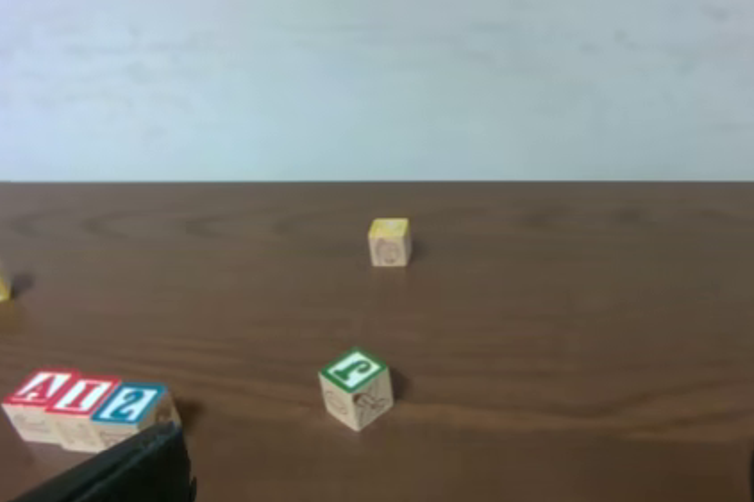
What width must the gripper clear to close on the block at pixel x=354, y=379? A rough figure will do. Say it as you would aloud.
Answer:
four centimetres
How far back from the lens is the block at pixel x=354, y=379? A rough figure will do. Say it as you would aloud.
Answer:
thirty-three centimetres
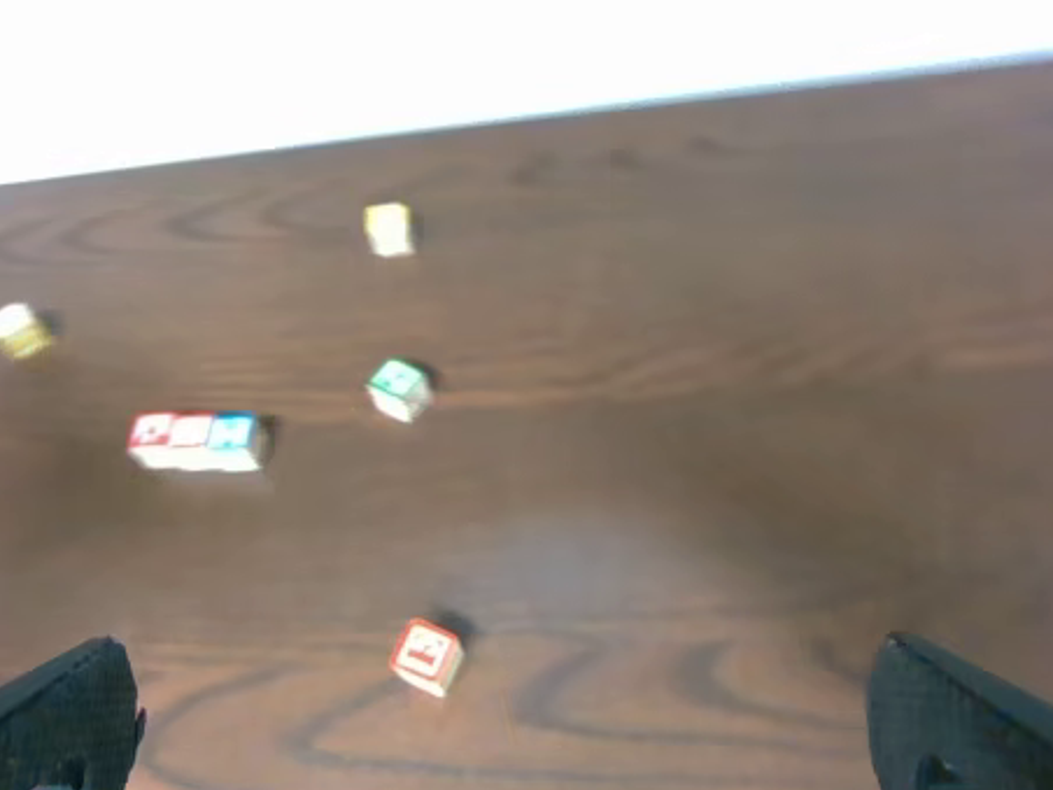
What width must the gripper clear to close on the green-bordered cube at pixel x=397, y=383? A rough figure will do. Say it as you would aloud.
Answer:
four centimetres
How far back from the lens is the green-bordered cube at pixel x=397, y=383? A rough figure will do. Say it as you would aloud.
Answer:
fifty-five centimetres
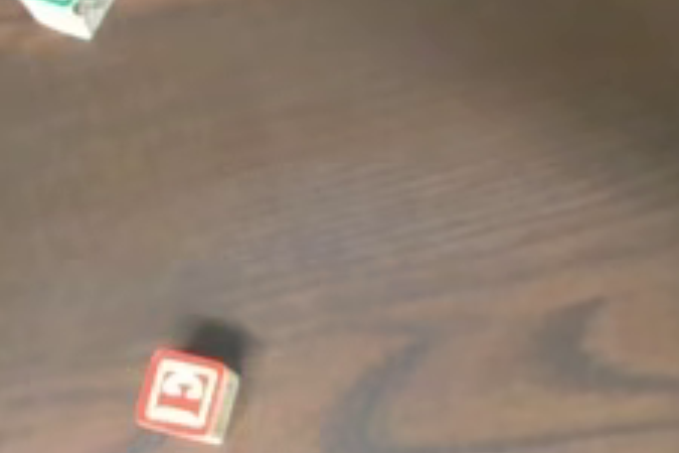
How far back from the lens is the block at pixel x=185, y=403? A rough figure will do. Say it as you would aloud.
Answer:
thirty-nine centimetres
